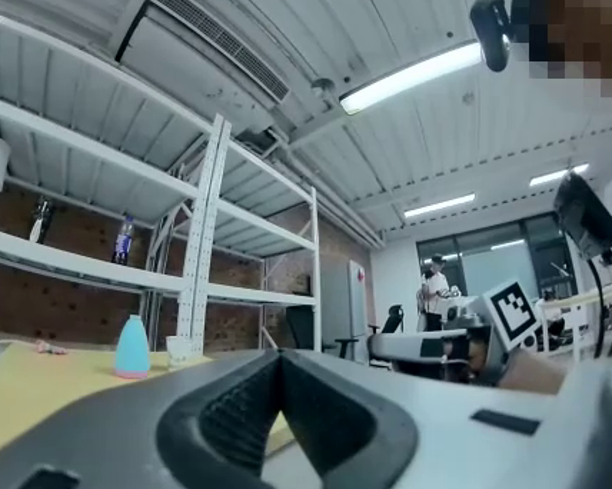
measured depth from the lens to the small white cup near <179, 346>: 48.7 centimetres
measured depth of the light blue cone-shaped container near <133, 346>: 36.9 centimetres
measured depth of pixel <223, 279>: 166.7 centimetres
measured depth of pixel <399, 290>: 477.1 centimetres
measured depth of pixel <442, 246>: 470.8 centimetres
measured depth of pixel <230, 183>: 154.8 centimetres
